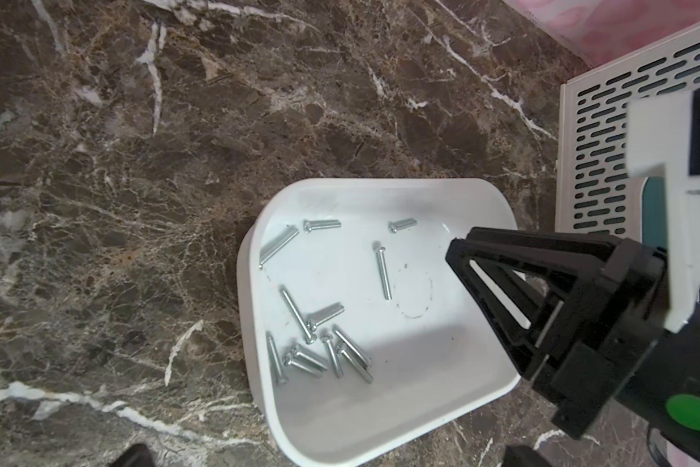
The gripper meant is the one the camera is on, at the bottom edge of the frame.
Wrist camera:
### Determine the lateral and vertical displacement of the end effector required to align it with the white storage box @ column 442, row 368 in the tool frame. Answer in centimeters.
right: 9.8cm, then down: 15.0cm

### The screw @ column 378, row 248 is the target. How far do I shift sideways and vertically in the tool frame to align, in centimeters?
right: 4.0cm, then down: 5.3cm

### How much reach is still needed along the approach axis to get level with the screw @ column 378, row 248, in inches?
approx. 8.6in

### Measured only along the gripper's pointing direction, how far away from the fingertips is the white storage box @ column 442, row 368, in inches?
approx. 7.5in

